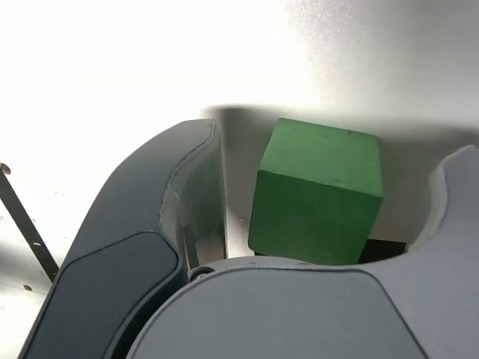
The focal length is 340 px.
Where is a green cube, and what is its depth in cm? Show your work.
Pixel: (318, 197)
Edge pixels: (256, 183), (379, 205)
Size in pixels = √((379 - 256)² + (205 - 183)²) = 125 px
True size ≈ 3.9 cm
Distance = focal length · true size / size in pixels = 340 · 3.9 / 125 = 10.6 cm
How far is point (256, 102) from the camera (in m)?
0.145
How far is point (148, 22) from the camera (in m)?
0.142
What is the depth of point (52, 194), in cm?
22.8
